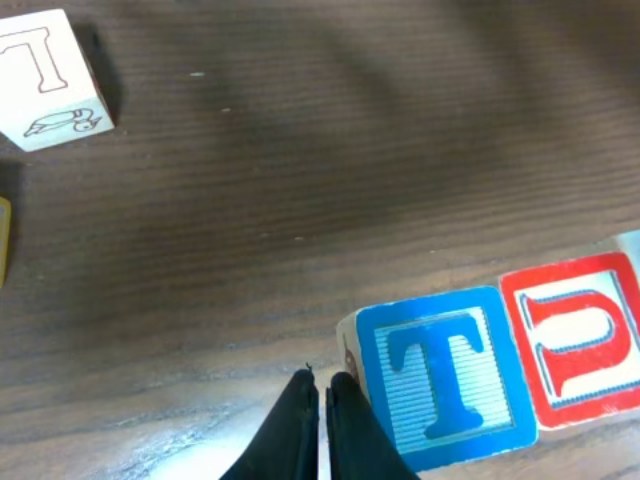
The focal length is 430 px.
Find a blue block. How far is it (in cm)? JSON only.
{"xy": [450, 400], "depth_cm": 7.8}
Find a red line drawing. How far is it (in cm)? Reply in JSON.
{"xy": [79, 118], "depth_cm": 13.9}
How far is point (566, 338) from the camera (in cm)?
8.4
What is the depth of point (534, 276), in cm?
8.6
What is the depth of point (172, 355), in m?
0.15
